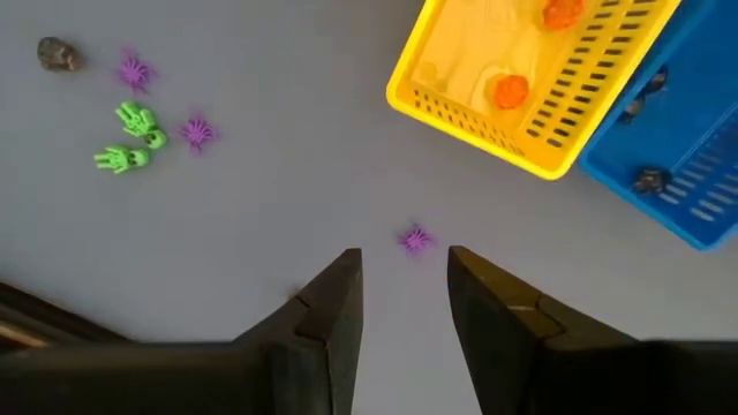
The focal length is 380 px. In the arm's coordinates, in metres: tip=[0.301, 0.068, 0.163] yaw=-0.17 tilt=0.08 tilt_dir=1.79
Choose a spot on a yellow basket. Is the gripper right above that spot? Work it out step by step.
Yellow basket: at (480, 39)
Going straight down, the gripper lands at: (388, 168)
Gap right in the image ≈ 0.056 m
Gap up in the image ≈ 0.085 m
Image right, in the arm's axes = (cos(yaw), sin(yaw)) = (cos(-0.17), sin(-0.17)) = (0.986, -0.169)
Image up, in the arm's axes = (-sin(yaw), cos(yaw)) = (0.169, 0.986)
Move = gap right × image right + gap up × image up = 0.056 × (0.986, -0.169) + 0.085 × (0.169, 0.986) = (0.070, 0.074) m
Goal = tip + move = (0.301, 0.068) + (0.070, 0.074) = (0.371, 0.142) m
Length of the move = √(0.070² + 0.074²) = 0.102 m
Lined up (within 0.02 m)? 0.102 ≥ 0.02, so no
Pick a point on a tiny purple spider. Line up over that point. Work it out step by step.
Tiny purple spider: at (198, 131)
Going straight down, the gripper lands at: (388, 168)
Gap right in the image ≈ -0.133 m
Gap up in the image ≈ 0.025 m
Image right, in the arm's axes = (cos(yaw), sin(yaw)) = (cos(-0.17), sin(-0.17)) = (0.986, -0.169)
Image up, in the arm's axes = (-sin(yaw), cos(yaw)) = (0.169, 0.986)
Move = gap right × image right + gap up × image up = -0.133 × (0.986, -0.169) + 0.025 × (0.169, 0.986) = (-0.127, 0.047) m
Goal = tip + move = (0.301, 0.068) + (-0.127, 0.047) = (0.174, 0.115) m
Length of the move = √((-0.127)² + 0.047²) = 0.135 m
Lined up before the move (within 0.02 m)? 0.135 ≥ 0.02, so no
